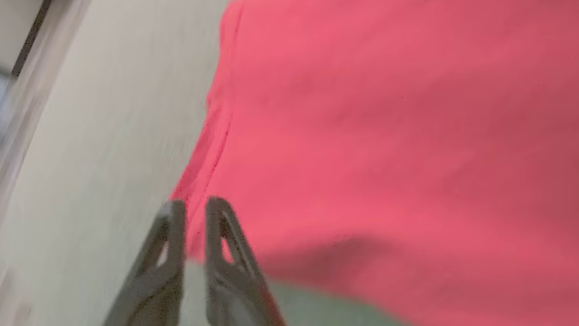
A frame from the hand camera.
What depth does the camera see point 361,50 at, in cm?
About 16 centimetres.
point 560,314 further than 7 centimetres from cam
Yes.
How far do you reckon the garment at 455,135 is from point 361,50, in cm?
About 4 centimetres.
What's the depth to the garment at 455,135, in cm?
About 14 centimetres.
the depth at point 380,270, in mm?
About 141 millimetres.
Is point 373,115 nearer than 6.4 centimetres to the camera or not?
No.
